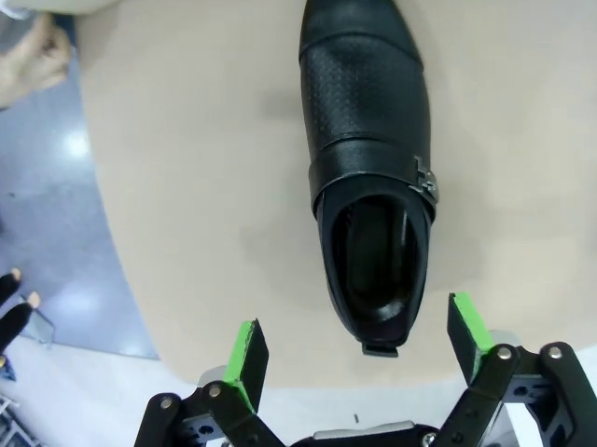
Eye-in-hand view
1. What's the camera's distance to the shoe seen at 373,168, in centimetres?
17.4 cm
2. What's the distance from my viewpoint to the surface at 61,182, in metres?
1.313 m
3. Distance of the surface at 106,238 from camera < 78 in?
Yes
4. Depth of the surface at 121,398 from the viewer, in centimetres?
187.1 cm
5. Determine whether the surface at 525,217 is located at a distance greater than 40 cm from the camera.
No
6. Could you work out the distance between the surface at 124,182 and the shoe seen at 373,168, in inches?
9.3 in
